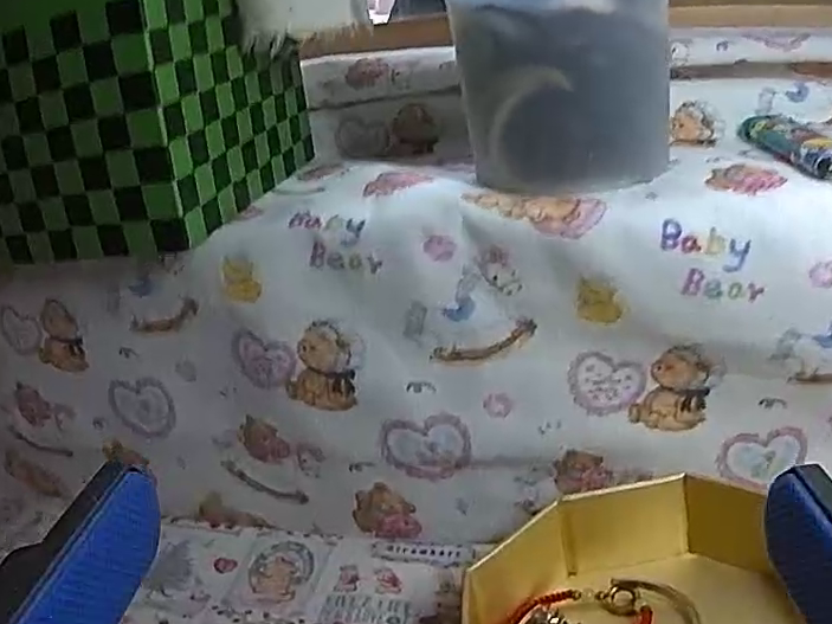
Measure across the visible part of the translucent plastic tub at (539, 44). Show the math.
True size ≈ 7.6 cm
Opposite edges: (457, 52), (667, 32)
Size in pixels = √((667 - 457)² + (52 - 32)²) = 211 px
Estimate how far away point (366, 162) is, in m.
0.334
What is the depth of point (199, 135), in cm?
25.2
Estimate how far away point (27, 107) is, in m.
0.233
